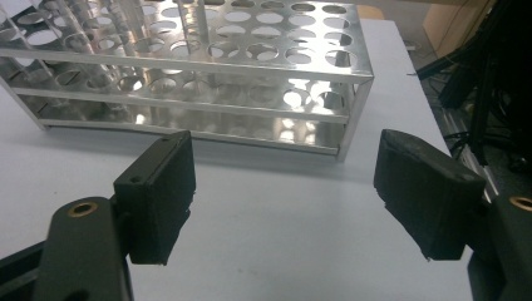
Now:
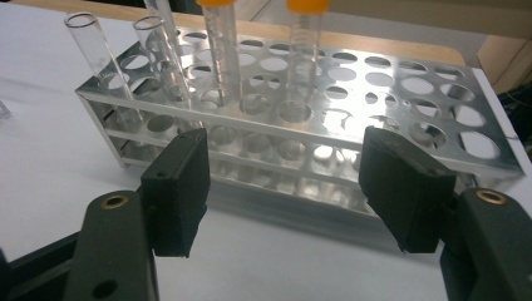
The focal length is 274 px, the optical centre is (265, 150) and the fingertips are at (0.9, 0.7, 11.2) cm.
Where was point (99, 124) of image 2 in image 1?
[5, 84]
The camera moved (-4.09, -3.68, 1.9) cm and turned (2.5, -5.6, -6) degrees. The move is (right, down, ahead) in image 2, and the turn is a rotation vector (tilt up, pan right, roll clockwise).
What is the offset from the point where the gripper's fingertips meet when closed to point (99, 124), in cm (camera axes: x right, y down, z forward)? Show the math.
Same point in image 1: (5, 84)
Lens distortion: small
With the camera's turn undone = (5, 84) rotated by (-2.5, 5.6, 6) degrees = (61, 78)
Shift in y = 78 - 124 = -46 px
Pixels from centre = 78 - 150 = -72 px
Depth = (focal length × move down - pixels from centre × move ahead) / shift = (274 × (-3.68) - (-72) × 1.9) / (-46) = (-1008.32 - (-136.8)) / (-46) = -871.52 / (-46) = 18.9 cm
Right of the camera = (x - centre x) × depth / focal length = (99 - 265) × 18.9 / 274 = -11.5 cm
Down from the camera = (y - centre y) × depth / focal length = (124 - 150) × 18.9 / 274 = -1.8 cm
From the fingertips = (right, down, depth) - fingertips = (-11.5, -1.8, 18.9) - (0.9, 0.7, 11.2) = (-12.4, -2.5, 7.7) cm
Would closing now pinch that exact spot? no
